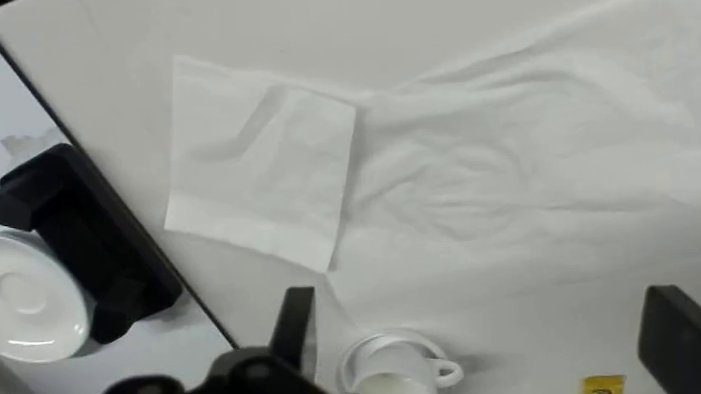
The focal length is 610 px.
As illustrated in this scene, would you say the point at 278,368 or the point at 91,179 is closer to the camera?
the point at 278,368

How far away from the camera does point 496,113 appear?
1.219ft

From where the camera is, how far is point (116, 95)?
1.336ft

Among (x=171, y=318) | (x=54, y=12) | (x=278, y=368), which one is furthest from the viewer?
(x=171, y=318)

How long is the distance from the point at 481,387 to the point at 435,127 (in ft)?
0.729

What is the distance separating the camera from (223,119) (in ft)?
1.319

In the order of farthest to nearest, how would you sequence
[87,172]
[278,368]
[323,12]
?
1. [87,172]
2. [323,12]
3. [278,368]

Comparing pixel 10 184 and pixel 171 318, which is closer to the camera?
pixel 10 184

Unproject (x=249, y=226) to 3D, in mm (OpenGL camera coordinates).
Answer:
(-72, -21, -437)

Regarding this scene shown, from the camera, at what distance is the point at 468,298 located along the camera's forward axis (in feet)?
1.434

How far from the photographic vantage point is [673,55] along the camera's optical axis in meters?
0.342

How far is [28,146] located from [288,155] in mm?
182

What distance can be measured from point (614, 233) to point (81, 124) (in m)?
0.363

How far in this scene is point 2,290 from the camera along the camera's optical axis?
483mm

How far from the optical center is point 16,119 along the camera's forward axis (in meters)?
0.420

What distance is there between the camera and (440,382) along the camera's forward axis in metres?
0.448

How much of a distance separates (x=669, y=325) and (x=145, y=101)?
35.0cm

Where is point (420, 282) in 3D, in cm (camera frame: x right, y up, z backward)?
(5.0, -6.2, -43.6)

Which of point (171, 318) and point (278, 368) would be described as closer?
point (278, 368)

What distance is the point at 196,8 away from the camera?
37.4 cm

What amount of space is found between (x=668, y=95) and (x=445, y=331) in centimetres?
22.1

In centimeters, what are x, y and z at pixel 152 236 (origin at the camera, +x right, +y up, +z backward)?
(-14.6, -3.0, -45.4)

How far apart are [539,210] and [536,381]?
0.152 metres
